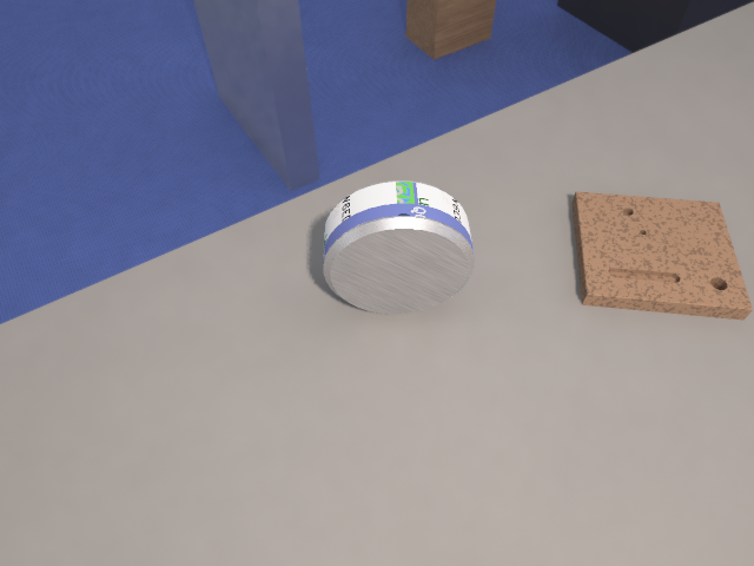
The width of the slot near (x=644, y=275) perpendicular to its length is 8 millimeters.
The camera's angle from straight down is 37 deg.
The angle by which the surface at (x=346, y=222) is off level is 41 deg.
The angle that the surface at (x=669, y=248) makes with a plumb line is 90 deg.
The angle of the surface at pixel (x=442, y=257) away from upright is 0 deg.
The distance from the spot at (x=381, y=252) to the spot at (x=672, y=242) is 201 millimeters.
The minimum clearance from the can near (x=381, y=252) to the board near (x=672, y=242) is 77 millimeters.
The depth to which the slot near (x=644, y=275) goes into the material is 4 millimeters.
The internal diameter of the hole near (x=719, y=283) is 10 millimeters.
